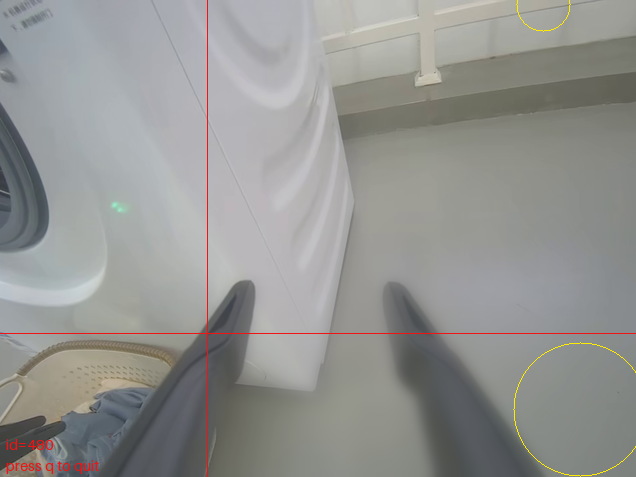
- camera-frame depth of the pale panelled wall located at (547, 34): 952mm.
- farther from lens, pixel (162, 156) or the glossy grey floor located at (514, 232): The glossy grey floor located at (514, 232).
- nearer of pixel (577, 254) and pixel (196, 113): Pixel (196, 113).
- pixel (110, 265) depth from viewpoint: 295mm.
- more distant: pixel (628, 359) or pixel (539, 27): Pixel (539, 27).
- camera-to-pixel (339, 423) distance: 415mm.
